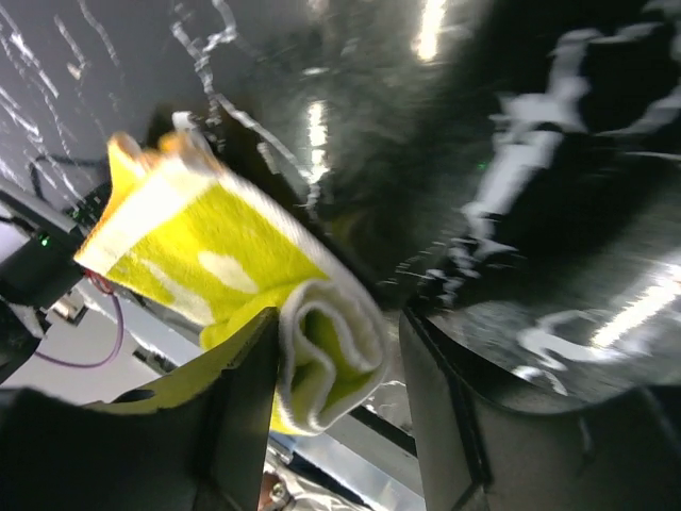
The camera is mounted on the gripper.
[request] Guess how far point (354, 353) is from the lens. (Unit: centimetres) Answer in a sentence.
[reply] Its depth is about 15 cm.
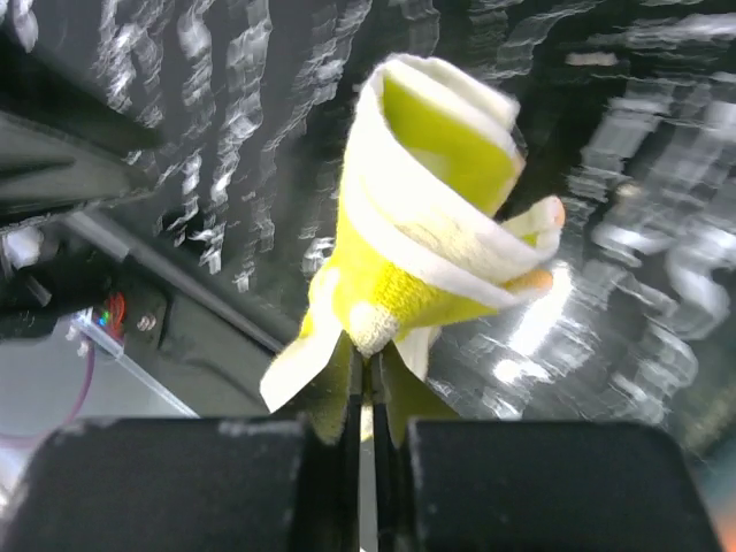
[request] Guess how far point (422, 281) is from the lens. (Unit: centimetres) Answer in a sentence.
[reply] Its depth is about 12 cm.
